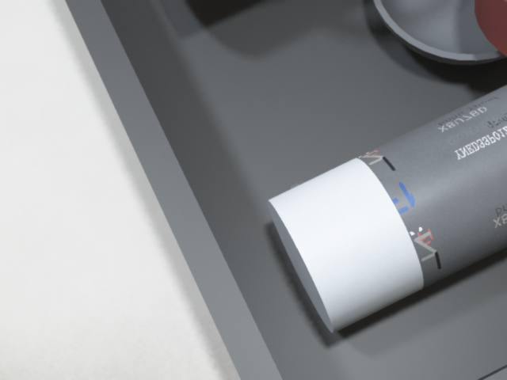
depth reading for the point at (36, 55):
0.408m
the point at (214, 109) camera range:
0.388m
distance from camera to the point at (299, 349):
0.350m
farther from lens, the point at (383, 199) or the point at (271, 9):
the point at (271, 9)
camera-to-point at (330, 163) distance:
0.375m
